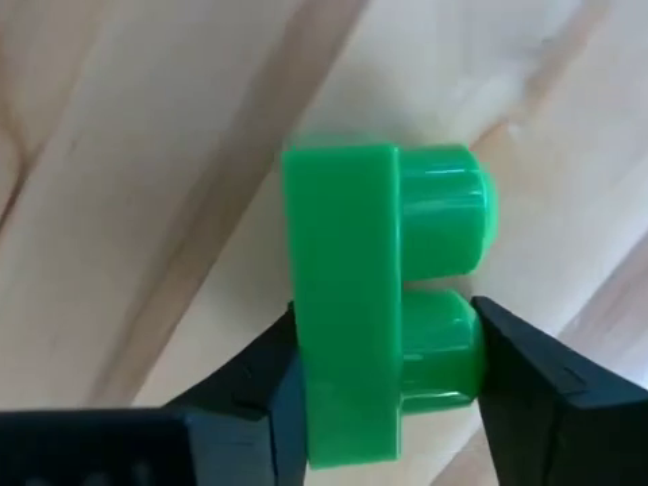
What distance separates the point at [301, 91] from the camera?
0.096m
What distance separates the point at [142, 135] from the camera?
0.098m
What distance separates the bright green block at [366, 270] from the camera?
0.077m
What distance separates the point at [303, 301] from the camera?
0.079m
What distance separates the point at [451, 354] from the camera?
0.085m
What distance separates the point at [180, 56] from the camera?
0.093m
